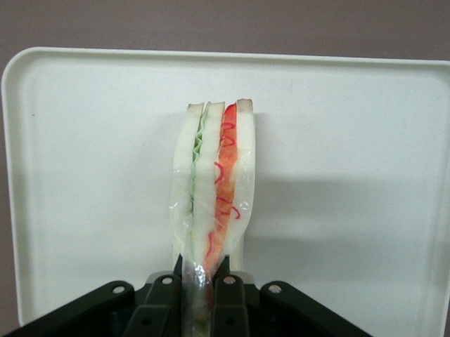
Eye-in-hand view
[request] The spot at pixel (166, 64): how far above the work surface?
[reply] About 0cm.
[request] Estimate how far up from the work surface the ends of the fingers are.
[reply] About 8cm.
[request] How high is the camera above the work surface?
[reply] About 23cm.
